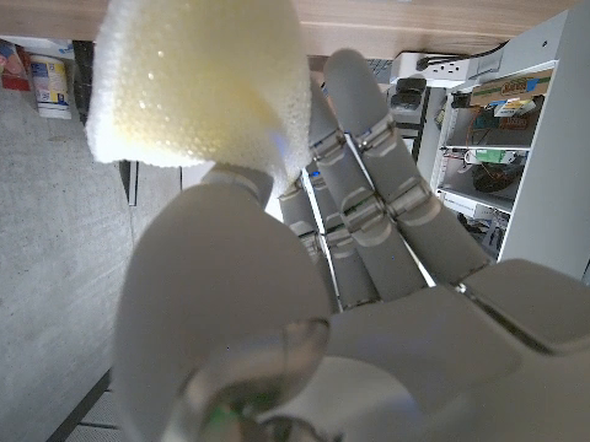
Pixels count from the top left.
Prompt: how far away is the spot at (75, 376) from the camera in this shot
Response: 1.41m

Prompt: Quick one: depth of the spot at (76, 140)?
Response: 1.38m

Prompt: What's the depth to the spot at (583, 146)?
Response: 1.31m

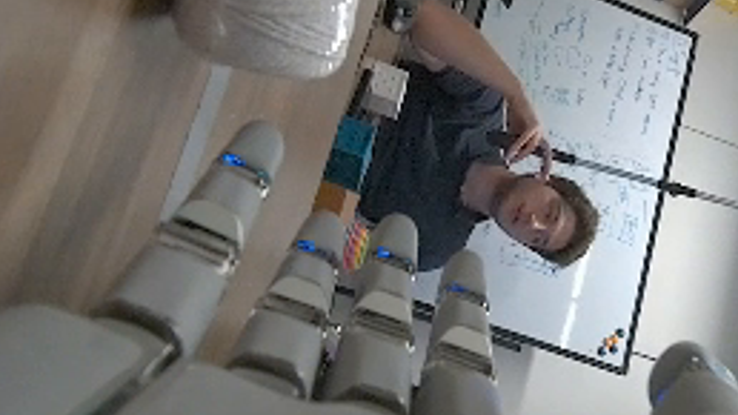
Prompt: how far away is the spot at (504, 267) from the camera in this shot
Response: 1.98m

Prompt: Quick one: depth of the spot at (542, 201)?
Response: 1.40m

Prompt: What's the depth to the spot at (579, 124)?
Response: 2.11m

